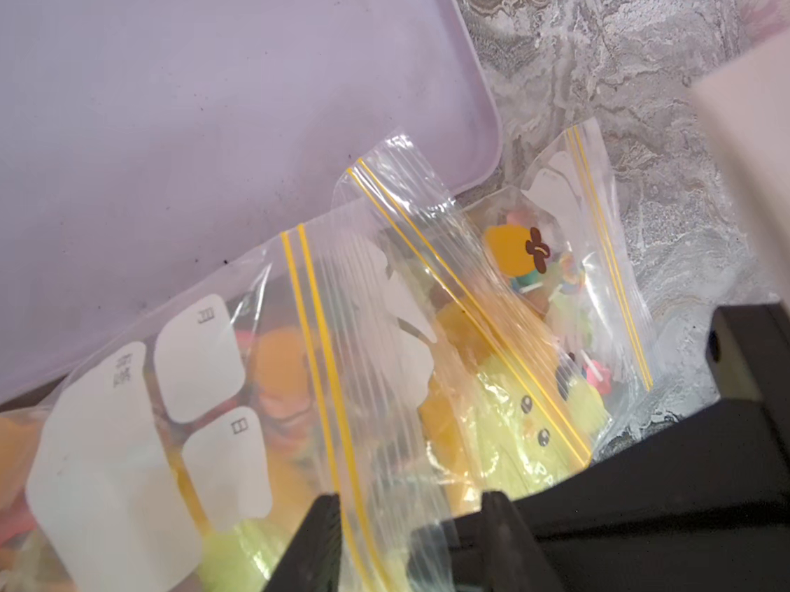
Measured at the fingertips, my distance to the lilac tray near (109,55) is 200 millimeters.
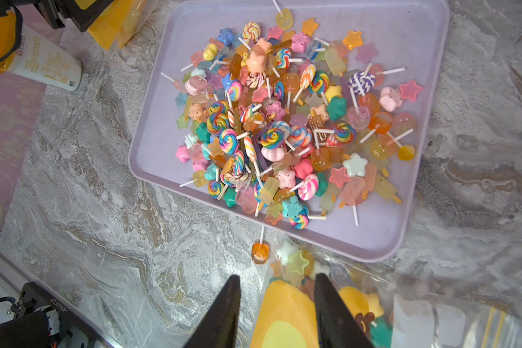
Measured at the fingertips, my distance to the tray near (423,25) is 278 millimeters.
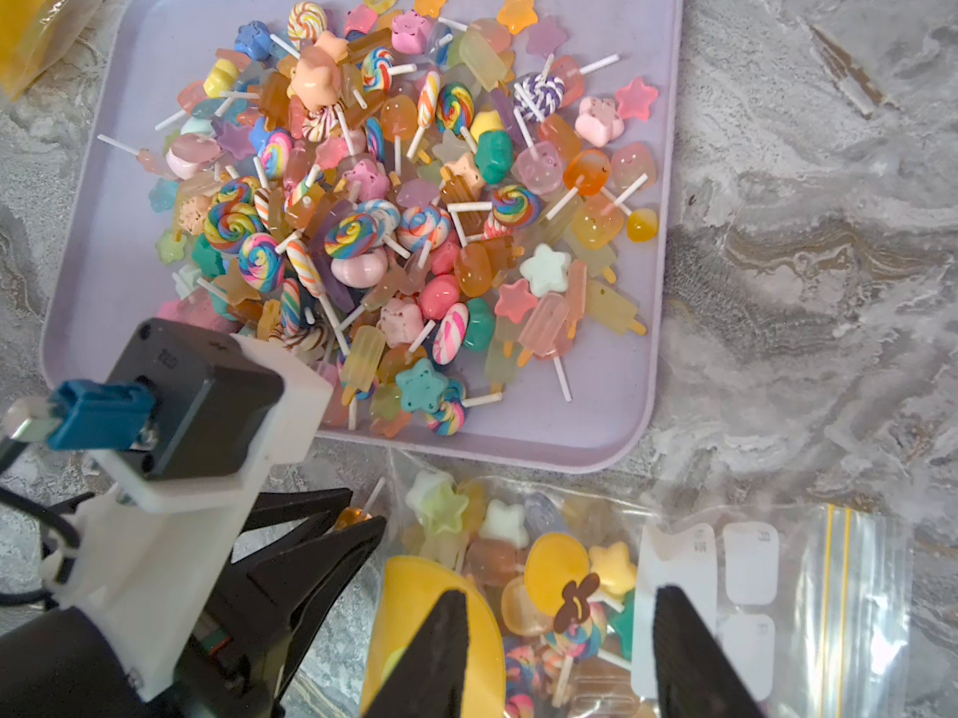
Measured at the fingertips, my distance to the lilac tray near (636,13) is 262 millimeters.
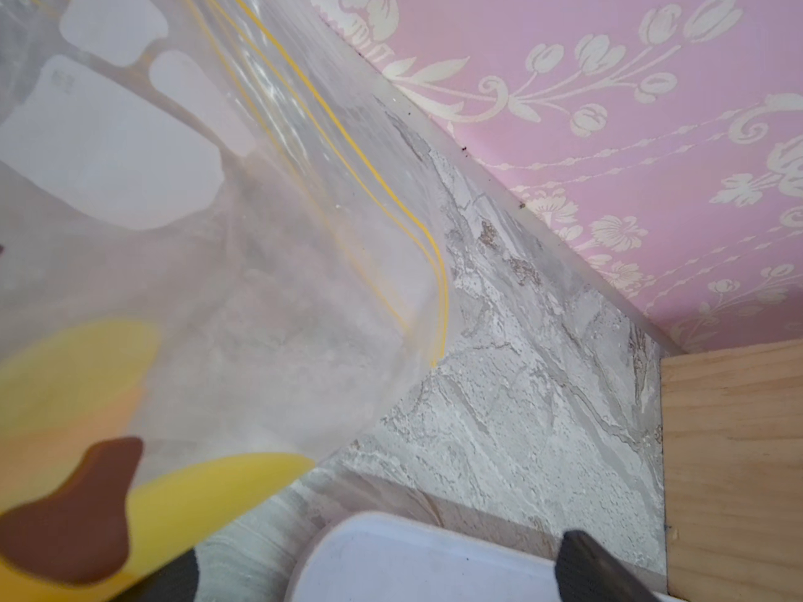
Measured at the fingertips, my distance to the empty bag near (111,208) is 147 millimeters.
